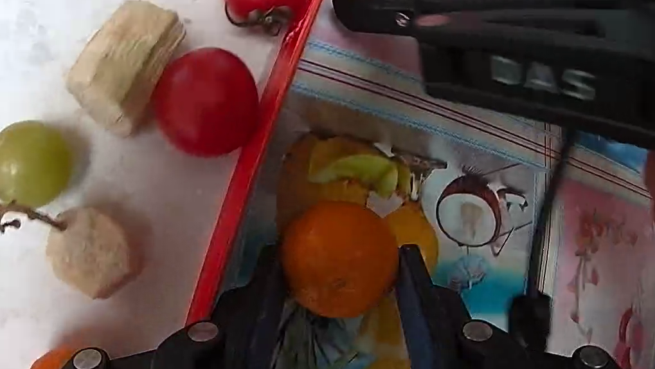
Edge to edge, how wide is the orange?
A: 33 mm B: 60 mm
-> A
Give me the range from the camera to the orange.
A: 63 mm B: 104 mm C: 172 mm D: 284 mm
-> B
